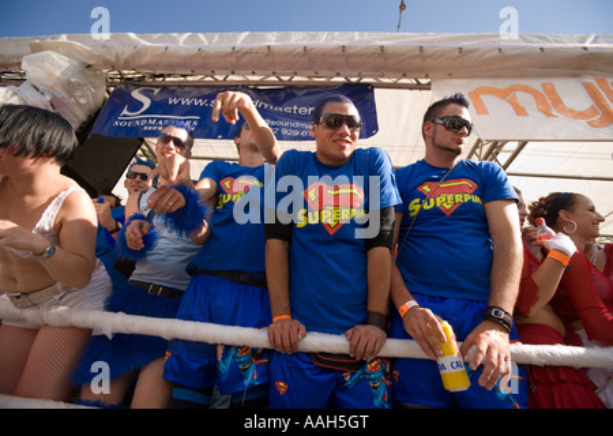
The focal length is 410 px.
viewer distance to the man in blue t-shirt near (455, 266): 1393 mm
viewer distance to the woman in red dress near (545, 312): 1527 mm
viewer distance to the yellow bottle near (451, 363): 1132 mm
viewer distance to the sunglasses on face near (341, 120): 1455 mm
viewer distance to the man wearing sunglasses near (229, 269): 1503 mm
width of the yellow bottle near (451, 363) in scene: 65 mm
